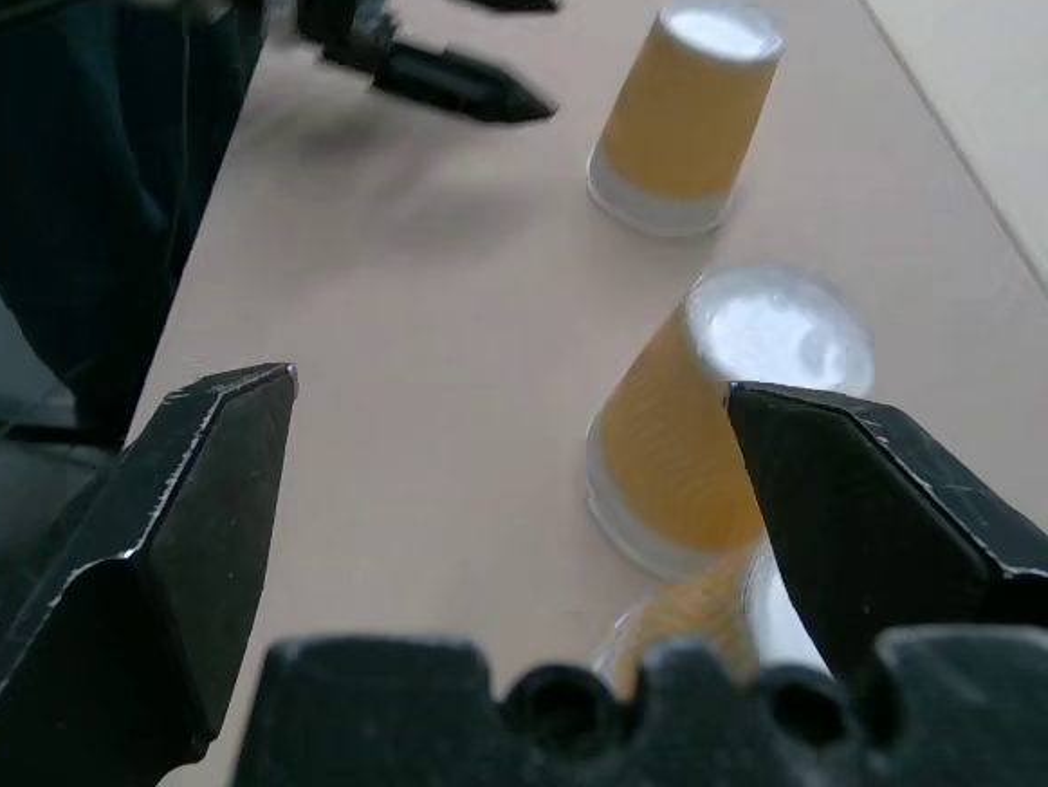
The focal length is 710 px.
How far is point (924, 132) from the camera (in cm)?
44.8
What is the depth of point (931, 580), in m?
0.064
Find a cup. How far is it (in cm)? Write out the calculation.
Location: (664, 163)
Edge pixels: (641, 230), (722, 4)
Size in the image = √((722 - 641)² + (230 - 4)²) = 240 px
True size ≈ 10.1 cm
Distance from the camera = focal length · true size / size in the image = 710 · 10.1 / 240 = 29.9 cm
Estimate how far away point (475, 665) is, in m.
0.055
